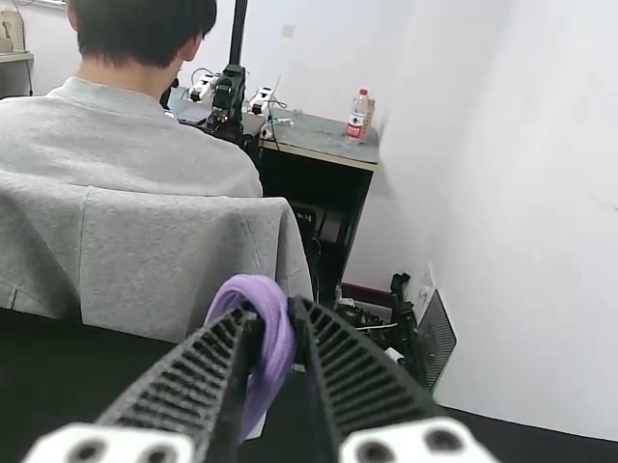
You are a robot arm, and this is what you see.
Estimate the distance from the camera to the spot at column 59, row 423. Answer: 448 mm
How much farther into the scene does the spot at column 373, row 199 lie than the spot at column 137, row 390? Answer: 2133 mm
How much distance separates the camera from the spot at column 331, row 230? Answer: 2187 mm
